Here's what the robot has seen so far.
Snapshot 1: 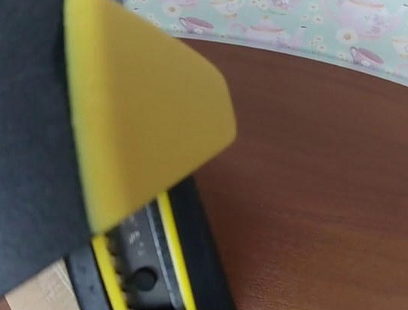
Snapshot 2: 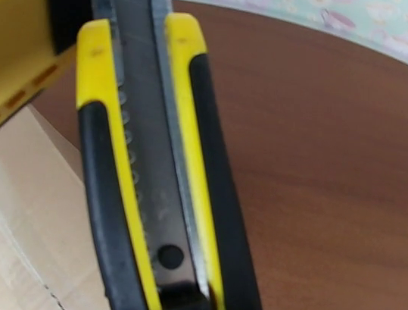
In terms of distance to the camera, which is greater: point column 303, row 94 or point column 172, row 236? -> Point column 303, row 94
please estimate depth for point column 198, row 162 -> ~6.5 cm
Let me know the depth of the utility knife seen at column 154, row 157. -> ~6.4 cm
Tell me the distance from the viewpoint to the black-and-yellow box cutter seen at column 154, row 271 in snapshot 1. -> ~6.3 cm
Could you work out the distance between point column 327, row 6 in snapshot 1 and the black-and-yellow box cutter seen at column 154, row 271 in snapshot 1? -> ~50.3 cm
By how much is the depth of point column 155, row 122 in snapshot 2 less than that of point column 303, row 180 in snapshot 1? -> 33.5 cm
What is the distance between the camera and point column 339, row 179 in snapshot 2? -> ~37.0 cm
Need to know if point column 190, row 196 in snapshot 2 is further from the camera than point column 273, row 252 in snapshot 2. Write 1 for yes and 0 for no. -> 0
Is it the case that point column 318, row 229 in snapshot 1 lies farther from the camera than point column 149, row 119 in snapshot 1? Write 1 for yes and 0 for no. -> 1
